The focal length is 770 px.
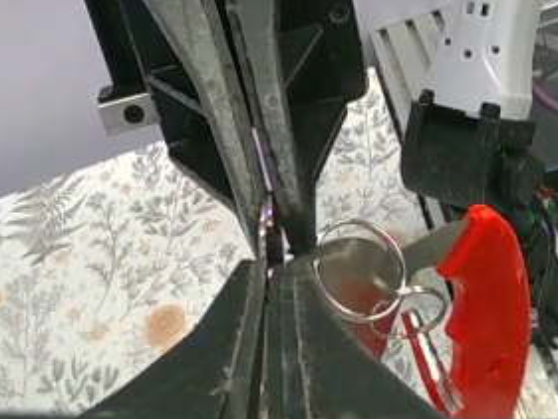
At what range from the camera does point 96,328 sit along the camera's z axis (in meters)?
0.703

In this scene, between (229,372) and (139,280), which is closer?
(229,372)

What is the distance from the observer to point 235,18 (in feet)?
0.540

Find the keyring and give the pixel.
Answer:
(358, 263)

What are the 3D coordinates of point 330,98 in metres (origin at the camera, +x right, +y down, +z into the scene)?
(0.014, -0.031, 0.215)

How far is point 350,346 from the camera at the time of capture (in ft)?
0.325

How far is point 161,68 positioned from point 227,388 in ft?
0.441

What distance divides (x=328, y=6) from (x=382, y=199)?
0.489 meters

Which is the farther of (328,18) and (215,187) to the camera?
(328,18)

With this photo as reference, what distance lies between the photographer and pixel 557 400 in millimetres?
523

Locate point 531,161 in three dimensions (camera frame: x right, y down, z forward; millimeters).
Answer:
(165, -31, 504)

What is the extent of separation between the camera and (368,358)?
0.313 ft

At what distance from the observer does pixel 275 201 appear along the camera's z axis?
154mm

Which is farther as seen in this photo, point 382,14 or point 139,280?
point 382,14

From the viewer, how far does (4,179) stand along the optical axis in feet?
3.055

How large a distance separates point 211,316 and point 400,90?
2.233 feet

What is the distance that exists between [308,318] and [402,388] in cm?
2.5

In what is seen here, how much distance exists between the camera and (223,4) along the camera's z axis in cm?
16.9
